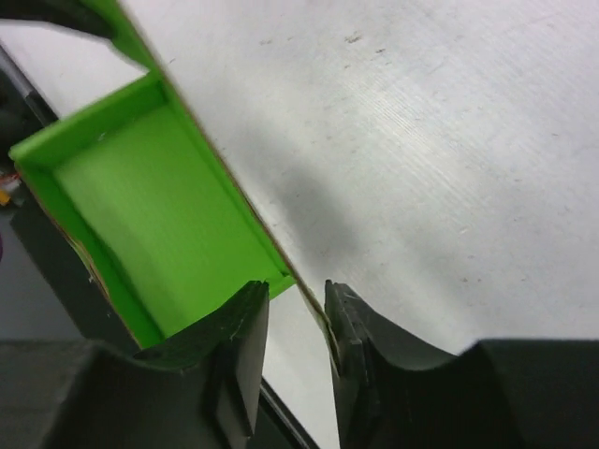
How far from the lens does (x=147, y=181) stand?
196mm

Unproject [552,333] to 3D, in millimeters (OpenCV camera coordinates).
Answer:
(182, 79, 260)

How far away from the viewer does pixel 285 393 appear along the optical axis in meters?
0.33

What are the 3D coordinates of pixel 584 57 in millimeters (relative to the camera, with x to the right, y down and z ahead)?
(193, -112, 246)

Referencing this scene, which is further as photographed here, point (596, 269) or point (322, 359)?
point (322, 359)

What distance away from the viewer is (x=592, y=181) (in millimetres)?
247

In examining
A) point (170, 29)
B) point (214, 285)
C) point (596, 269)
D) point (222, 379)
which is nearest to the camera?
point (222, 379)

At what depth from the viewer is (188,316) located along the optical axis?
19.3cm

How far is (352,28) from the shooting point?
298mm

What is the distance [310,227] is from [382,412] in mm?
259

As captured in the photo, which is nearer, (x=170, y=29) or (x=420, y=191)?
(x=420, y=191)

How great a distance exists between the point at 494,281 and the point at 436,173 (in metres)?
0.09

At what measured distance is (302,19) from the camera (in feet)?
1.02

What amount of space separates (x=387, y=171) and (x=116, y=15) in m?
0.21

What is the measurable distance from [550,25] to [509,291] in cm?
18.8

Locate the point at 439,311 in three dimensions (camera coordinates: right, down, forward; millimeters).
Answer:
(110, 69, 285)

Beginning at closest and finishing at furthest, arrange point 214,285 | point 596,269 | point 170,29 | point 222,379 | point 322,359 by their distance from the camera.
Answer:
1. point 222,379
2. point 214,285
3. point 596,269
4. point 322,359
5. point 170,29

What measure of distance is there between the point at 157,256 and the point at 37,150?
76 mm

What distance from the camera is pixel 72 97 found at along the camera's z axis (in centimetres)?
40.6

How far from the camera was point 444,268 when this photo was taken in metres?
0.28

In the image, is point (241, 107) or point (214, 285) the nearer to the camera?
point (214, 285)

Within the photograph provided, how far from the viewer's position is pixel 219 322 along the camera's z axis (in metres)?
0.09

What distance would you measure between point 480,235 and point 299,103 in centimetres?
18.0
